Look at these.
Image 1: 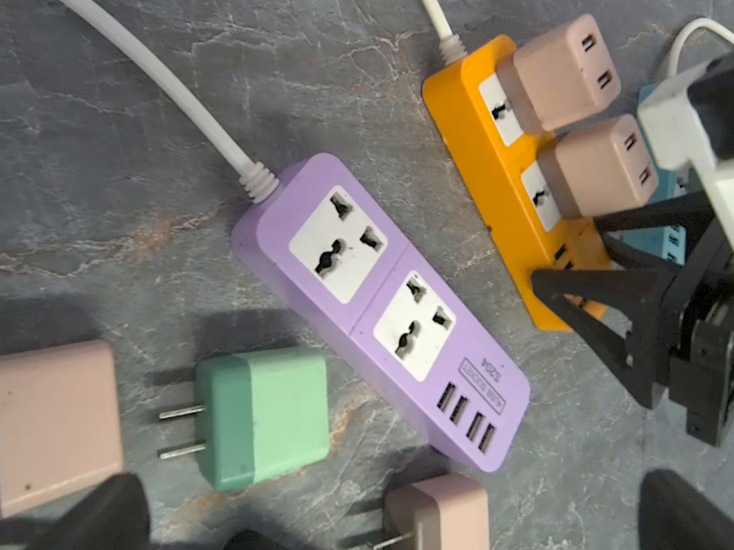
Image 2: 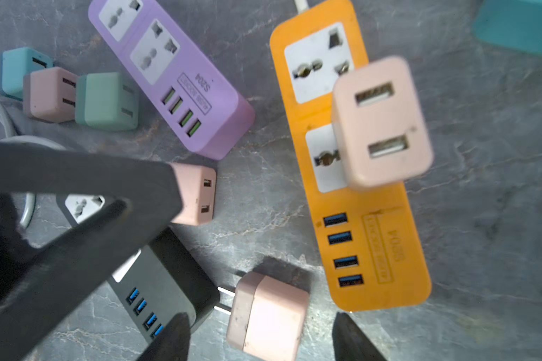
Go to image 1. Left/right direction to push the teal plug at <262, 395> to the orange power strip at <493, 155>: right.
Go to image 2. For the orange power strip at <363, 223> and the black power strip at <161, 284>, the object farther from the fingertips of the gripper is the black power strip.
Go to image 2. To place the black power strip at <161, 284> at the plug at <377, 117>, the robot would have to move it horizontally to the right in the image.
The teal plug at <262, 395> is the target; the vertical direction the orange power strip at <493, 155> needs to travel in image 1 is down.
